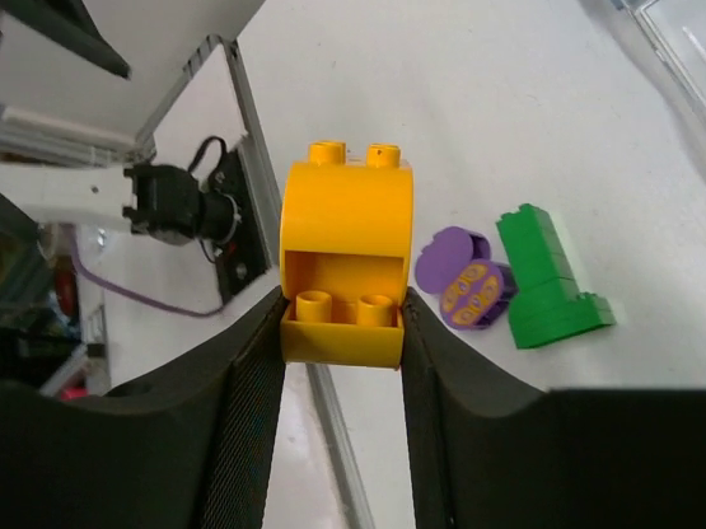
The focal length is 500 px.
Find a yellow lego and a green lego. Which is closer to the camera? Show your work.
Yellow lego: at (347, 209), depth ~ 12.1 cm
Green lego: at (548, 310), depth ~ 34.8 cm
Comparison: 12.1 < 34.8
Answer: yellow lego
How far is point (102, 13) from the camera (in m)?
0.714
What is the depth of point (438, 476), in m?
0.069
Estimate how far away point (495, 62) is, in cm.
44.1
